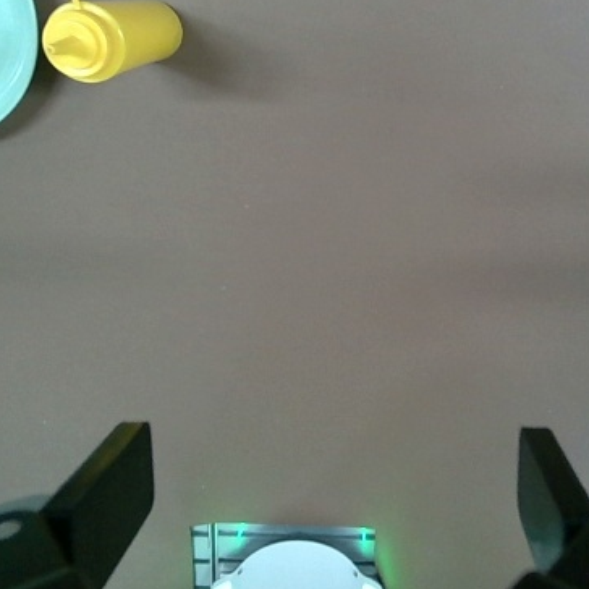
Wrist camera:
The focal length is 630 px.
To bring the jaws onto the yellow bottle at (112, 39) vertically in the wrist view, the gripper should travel 0.138 m up.
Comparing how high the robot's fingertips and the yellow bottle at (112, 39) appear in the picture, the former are lower.
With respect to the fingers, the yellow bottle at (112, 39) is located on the left.
